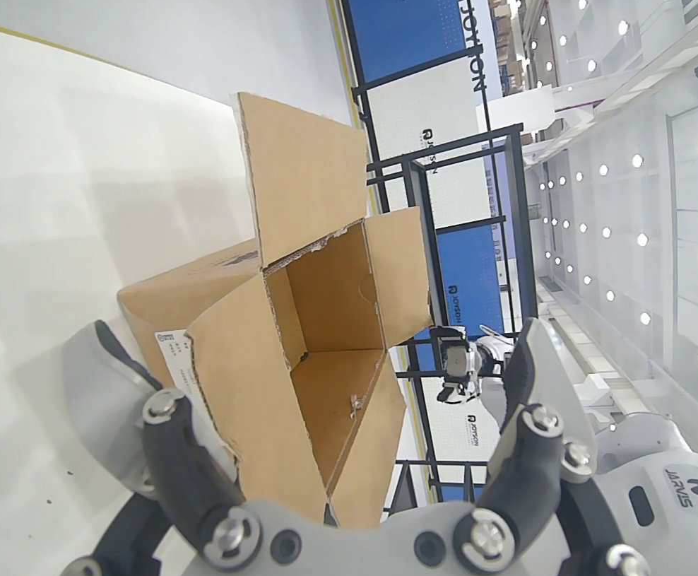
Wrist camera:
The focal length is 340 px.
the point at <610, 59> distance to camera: 4.08 m
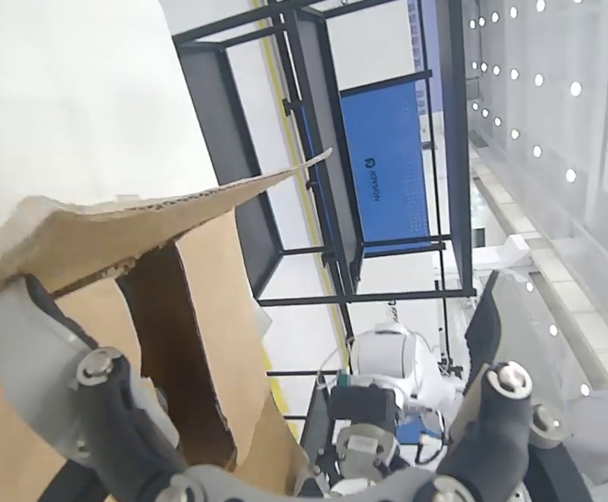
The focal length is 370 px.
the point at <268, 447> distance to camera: 0.39 m
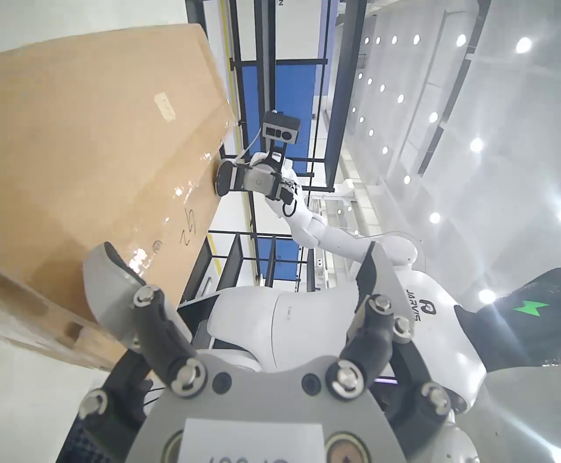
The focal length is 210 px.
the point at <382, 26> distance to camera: 4.39 m
